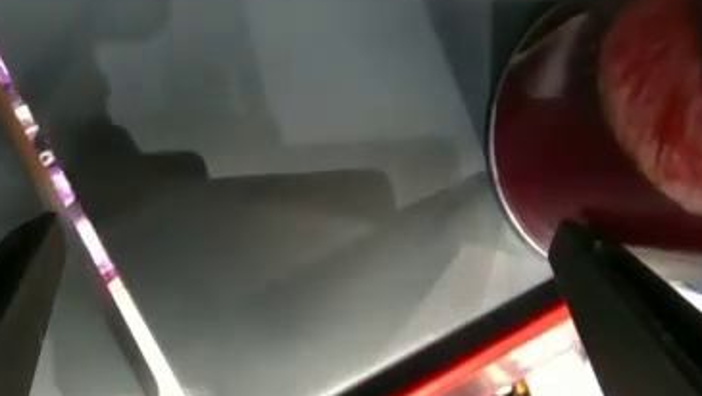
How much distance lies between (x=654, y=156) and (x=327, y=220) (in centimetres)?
6.6

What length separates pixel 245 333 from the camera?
14.2cm

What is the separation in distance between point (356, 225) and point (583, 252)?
0.049 m

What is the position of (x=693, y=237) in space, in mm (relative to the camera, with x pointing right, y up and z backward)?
(55, -7, -110)

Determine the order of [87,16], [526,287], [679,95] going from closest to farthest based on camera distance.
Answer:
1. [679,95]
2. [87,16]
3. [526,287]

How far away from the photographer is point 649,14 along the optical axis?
4.56 inches

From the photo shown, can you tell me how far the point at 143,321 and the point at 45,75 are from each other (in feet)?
0.186

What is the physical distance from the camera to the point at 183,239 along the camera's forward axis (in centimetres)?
13.8

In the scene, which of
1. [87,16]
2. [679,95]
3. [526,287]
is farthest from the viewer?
[526,287]

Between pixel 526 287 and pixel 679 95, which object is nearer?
pixel 679 95

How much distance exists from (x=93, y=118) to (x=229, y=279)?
0.046 m

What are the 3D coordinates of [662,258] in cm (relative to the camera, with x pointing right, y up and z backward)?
(5.5, -1.1, -11.9)

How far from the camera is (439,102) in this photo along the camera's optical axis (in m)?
0.154

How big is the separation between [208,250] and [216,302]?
12 mm

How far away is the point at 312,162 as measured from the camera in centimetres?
14.6

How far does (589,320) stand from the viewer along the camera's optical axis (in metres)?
0.120

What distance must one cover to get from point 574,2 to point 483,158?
0.124 feet

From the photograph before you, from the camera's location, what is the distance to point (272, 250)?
144 millimetres

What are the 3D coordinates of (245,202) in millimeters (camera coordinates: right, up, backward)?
(-24, -1, -142)

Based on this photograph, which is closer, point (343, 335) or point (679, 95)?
point (679, 95)

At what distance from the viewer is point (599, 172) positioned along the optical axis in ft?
0.406

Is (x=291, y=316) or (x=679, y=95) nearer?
(x=679, y=95)

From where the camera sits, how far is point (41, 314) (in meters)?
0.109
